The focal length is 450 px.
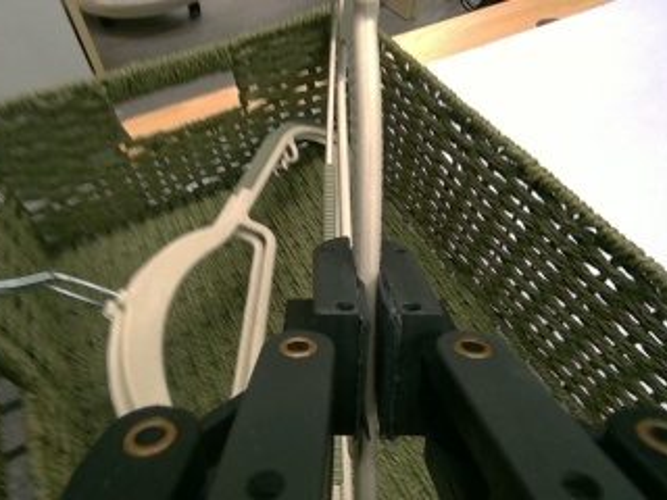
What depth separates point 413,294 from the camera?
8.3cm

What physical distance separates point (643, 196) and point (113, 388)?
40.9cm

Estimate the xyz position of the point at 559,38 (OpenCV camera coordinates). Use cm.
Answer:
(25.9, -24.3, 52.8)

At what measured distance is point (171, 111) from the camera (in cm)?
43.9

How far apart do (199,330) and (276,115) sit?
0.171 m

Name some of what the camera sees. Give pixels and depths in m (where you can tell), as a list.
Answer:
- hanger bar (367, 157)
- basket (538, 240): 0.238 m

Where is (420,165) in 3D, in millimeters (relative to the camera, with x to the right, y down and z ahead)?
(58, -57, 309)

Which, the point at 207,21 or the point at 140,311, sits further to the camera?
the point at 207,21

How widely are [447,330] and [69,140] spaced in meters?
0.281

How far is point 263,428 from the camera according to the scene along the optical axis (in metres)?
0.055

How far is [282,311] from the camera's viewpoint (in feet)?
0.978

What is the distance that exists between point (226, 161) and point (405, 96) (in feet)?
0.476

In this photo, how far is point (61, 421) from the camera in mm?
212

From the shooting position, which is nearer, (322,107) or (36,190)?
(36,190)

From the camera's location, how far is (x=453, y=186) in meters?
0.284

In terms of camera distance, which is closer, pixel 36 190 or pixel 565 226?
pixel 565 226

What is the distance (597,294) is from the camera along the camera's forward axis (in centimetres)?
21.9

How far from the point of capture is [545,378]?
27.8cm
